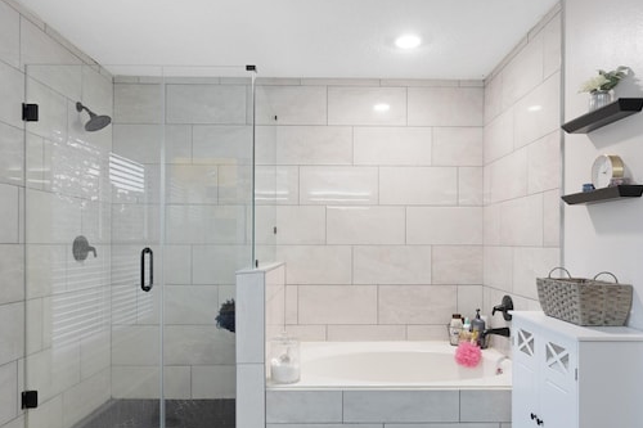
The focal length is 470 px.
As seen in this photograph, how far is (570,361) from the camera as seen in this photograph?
167cm

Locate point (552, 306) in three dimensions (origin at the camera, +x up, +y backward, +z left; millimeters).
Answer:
(-396, -1984, -985)

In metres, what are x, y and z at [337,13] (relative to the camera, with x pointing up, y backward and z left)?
(1.06, -2.55, -0.09)

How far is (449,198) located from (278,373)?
1.85 metres

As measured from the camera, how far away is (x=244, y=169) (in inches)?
101

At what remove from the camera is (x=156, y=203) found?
8.25 ft

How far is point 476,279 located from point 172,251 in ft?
7.20

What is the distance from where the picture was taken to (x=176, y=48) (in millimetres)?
3066

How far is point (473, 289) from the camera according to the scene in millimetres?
3482

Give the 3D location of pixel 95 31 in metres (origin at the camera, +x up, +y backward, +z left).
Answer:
(1.06, -2.82, 1.31)

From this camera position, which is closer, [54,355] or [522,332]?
[522,332]

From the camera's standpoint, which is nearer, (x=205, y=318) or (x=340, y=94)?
(x=205, y=318)

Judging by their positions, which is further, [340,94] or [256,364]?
[340,94]

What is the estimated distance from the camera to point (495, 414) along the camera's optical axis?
94.9 inches

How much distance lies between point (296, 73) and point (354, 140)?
64cm

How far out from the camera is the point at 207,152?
253 cm

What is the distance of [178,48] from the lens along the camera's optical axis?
3066 millimetres

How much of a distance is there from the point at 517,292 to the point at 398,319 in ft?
3.10

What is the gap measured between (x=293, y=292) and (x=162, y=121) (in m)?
1.57

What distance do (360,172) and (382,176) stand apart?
6.5 inches

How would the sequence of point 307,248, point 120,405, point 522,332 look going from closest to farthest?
point 522,332
point 120,405
point 307,248

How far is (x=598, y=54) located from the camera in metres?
2.08

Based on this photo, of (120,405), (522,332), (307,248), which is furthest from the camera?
(307,248)
